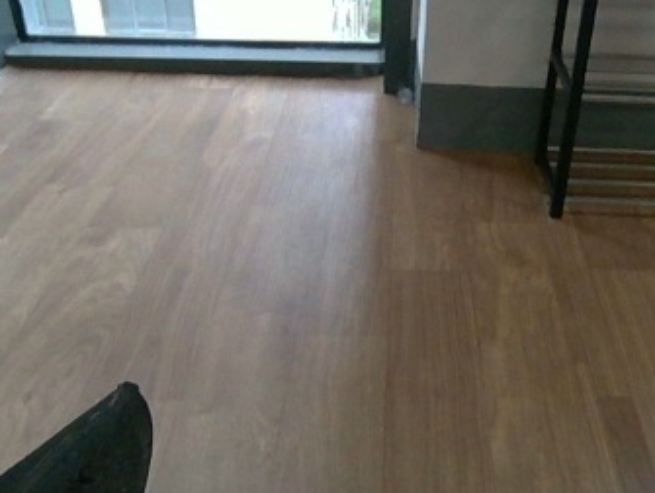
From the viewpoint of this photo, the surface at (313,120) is 1.45 meters away.
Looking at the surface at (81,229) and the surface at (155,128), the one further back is the surface at (155,128).
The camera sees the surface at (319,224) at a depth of 1.12 meters.
